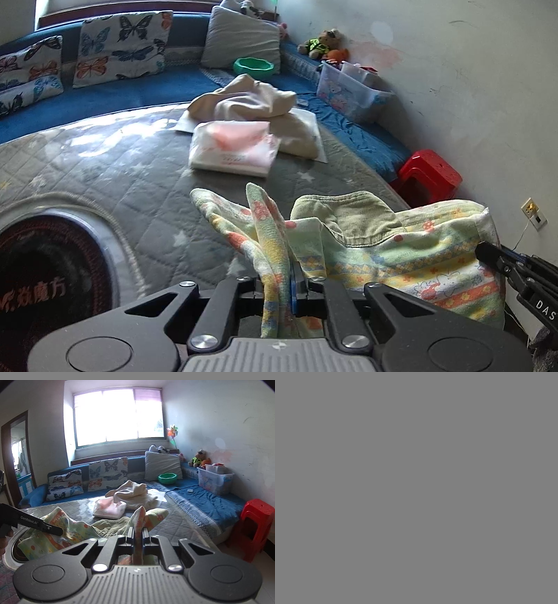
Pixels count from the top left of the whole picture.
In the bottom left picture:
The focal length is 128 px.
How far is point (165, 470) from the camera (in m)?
1.93
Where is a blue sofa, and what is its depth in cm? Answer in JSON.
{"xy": [206, 500], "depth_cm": 116.4}
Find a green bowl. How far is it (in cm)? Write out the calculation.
Pixel: (167, 478)
Opposite edges: (157, 478), (177, 478)
Span in pixels = 177 - 157 = 20 px
Actual span: about 27.3 cm
Distance from the camera = focal length * actual span / span in pixels = 128 * 27.3 / 20 = 174.7 cm
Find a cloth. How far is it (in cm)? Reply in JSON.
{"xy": [68, 532], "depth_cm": 24.5}
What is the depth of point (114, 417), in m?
2.43
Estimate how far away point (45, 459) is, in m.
1.77
